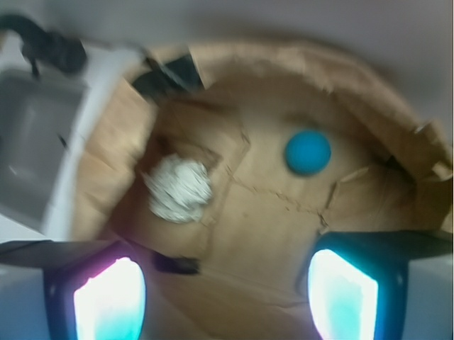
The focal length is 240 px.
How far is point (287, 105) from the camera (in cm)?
22.4
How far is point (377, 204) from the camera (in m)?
0.228
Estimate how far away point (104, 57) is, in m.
0.252
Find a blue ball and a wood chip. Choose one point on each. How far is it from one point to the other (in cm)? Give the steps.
Blue ball: at (308, 151), depth ≈ 21.3 cm
Wood chip: at (176, 264), depth ≈ 23.6 cm
Offset across the image ≈ 16.9 cm
Depth offset = 23.6 - 21.3 = 2.3 cm
Straight-line distance = sqrt(offset across the image^2 + depth offset^2) = sqrt(16.9^2 + 2.3^2) = 17.1 cm
